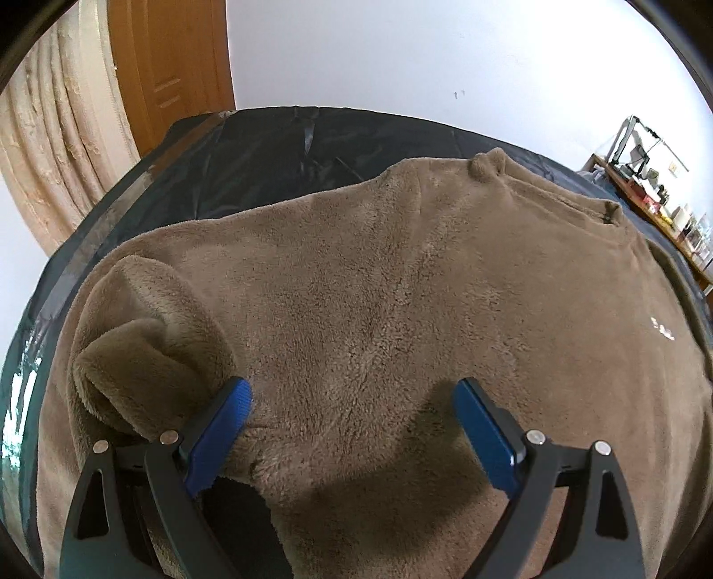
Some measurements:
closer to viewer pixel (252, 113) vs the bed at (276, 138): the bed at (276, 138)
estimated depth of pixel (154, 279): 11 centimetres
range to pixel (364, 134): 27 centimetres
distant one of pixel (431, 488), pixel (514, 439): pixel (431, 488)
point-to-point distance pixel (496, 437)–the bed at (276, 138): 32 centimetres
